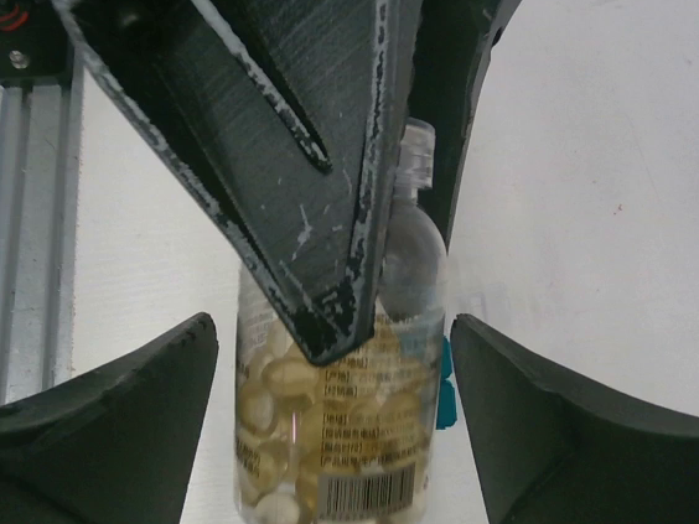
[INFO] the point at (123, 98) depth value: 9 cm
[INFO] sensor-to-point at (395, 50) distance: 8 cm
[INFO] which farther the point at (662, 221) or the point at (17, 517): the point at (662, 221)
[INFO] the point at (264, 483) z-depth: 10 cm
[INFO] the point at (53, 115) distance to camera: 37 cm
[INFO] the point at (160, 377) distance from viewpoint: 10 cm
